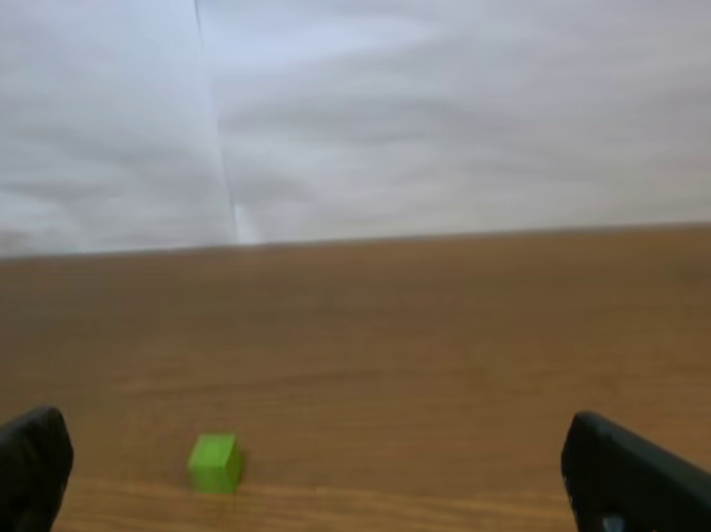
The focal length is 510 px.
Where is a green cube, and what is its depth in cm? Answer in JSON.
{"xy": [215, 464], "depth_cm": 33.1}
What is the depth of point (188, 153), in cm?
64.9
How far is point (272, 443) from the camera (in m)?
0.37
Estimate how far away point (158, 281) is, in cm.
63.6
